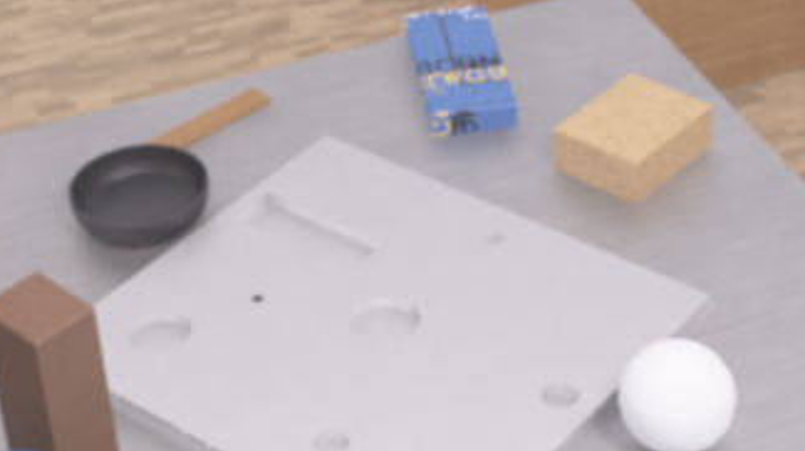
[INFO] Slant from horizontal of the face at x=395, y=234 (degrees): 0 degrees
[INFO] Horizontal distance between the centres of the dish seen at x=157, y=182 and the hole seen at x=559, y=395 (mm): 226 mm
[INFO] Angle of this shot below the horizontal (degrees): 37 degrees
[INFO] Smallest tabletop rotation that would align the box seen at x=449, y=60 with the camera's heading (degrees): 5 degrees
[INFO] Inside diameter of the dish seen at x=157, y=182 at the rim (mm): 61 mm
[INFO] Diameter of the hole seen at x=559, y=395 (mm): 14 mm
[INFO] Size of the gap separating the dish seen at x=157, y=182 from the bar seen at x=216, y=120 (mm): 13 mm
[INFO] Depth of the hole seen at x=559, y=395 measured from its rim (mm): 6 mm
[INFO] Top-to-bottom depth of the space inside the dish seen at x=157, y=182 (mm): 13 mm
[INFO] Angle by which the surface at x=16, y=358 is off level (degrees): 90 degrees
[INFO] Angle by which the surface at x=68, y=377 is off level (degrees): 90 degrees
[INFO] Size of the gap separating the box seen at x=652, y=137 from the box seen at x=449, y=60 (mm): 34 mm
